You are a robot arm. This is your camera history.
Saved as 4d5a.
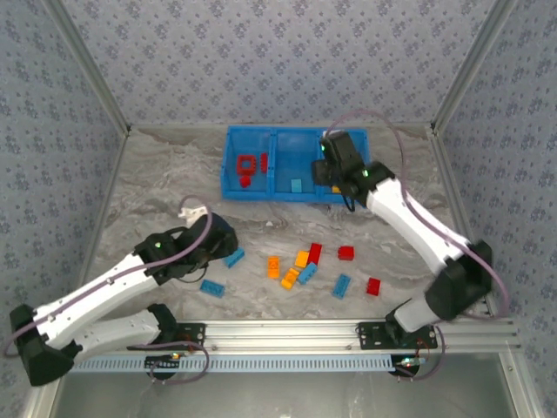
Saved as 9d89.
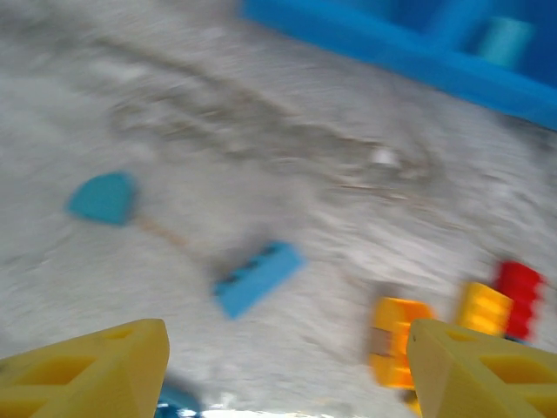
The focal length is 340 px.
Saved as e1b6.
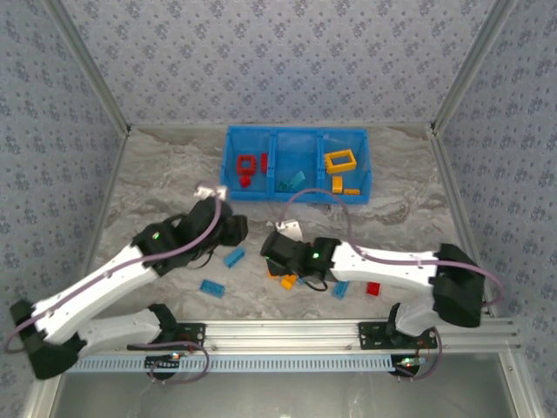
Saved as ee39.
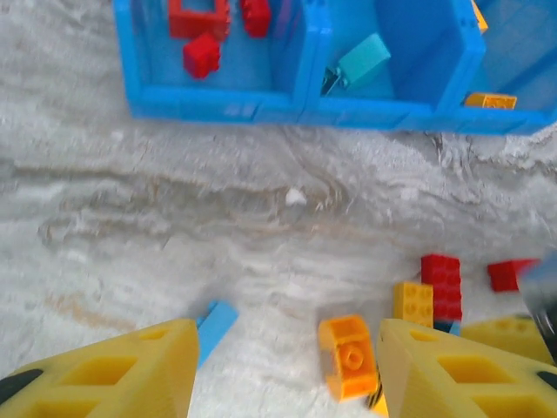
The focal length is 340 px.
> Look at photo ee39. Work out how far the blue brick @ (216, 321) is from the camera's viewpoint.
26.2 centimeters
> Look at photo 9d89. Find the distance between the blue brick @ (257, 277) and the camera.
22.6 centimeters
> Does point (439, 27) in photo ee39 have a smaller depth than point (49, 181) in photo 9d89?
no
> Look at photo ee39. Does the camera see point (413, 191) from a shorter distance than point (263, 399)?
no
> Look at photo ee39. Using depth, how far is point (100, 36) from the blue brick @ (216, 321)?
30.8 centimeters
